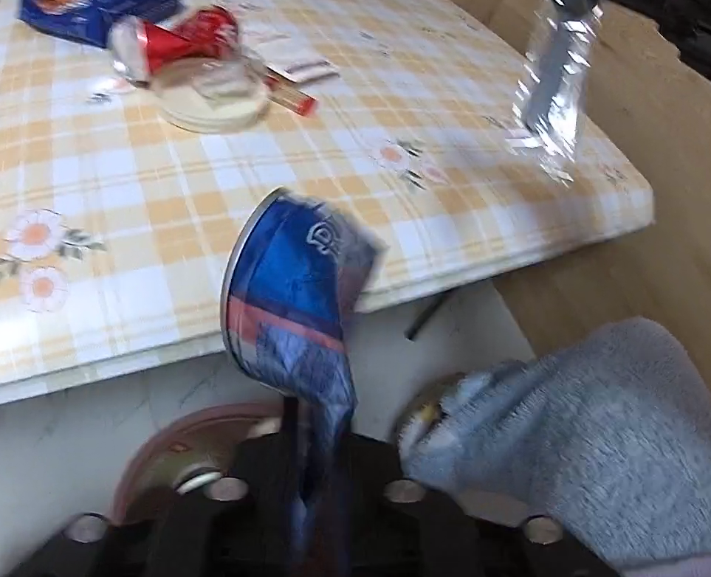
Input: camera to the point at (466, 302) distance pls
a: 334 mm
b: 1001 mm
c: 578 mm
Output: b
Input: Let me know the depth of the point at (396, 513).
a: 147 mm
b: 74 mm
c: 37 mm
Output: b
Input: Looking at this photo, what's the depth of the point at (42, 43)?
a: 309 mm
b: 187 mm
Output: a
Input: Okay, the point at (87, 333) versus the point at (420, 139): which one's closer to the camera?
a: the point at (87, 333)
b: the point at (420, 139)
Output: a
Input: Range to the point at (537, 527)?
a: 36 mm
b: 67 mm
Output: b
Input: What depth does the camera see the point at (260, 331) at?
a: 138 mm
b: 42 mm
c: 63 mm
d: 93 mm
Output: d
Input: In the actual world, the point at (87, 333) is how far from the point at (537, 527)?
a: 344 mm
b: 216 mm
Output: b
